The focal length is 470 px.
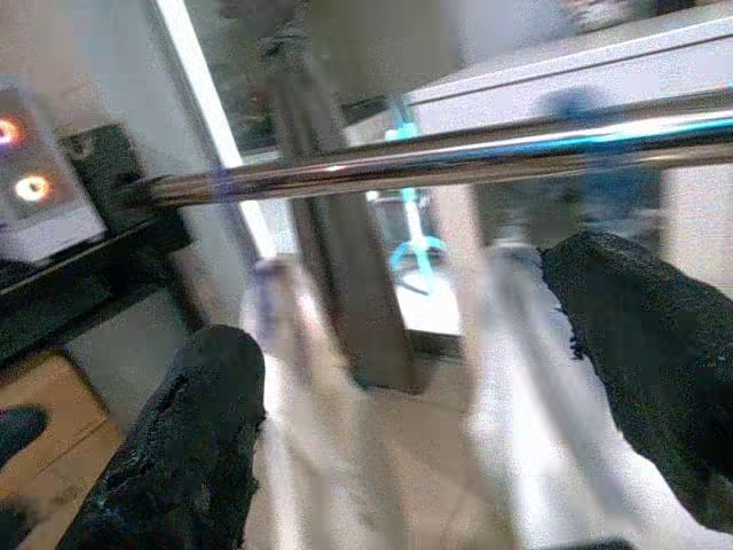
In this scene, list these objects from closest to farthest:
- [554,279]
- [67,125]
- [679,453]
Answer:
1. [679,453]
2. [554,279]
3. [67,125]

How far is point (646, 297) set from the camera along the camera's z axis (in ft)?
0.241

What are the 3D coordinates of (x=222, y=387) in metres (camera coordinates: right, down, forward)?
(-0.025, 0.021, 0.081)

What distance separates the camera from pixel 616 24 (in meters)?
0.893

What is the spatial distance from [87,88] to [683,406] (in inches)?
41.44

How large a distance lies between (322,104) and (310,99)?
34 mm

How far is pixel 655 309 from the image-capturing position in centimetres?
7.1

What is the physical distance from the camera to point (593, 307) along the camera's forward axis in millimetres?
82

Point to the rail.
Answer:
(459,160)

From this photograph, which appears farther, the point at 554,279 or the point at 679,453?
the point at 554,279

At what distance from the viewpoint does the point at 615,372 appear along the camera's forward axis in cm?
7.6

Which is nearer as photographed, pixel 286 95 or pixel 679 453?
pixel 679 453

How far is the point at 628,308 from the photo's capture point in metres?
0.075

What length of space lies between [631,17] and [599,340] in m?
1.030

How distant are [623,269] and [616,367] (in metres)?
0.017

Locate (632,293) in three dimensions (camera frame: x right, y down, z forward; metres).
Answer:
(0.044, 0.004, 0.076)

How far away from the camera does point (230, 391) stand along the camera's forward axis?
8.2 cm

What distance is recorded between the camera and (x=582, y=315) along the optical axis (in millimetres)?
86
